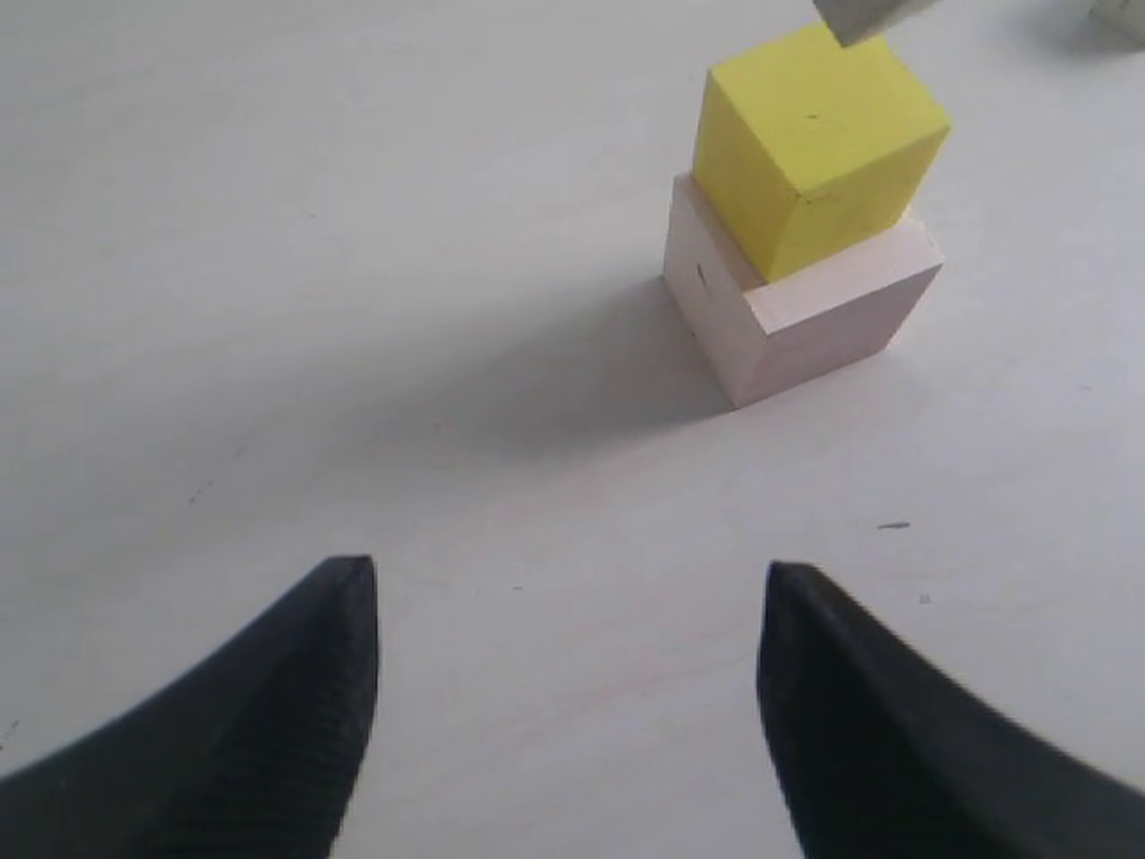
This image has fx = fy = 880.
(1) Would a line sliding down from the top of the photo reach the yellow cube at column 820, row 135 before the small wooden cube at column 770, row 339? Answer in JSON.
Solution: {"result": "yes"}
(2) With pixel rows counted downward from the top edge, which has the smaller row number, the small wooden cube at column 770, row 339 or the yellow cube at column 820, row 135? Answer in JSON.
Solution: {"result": "the yellow cube"}
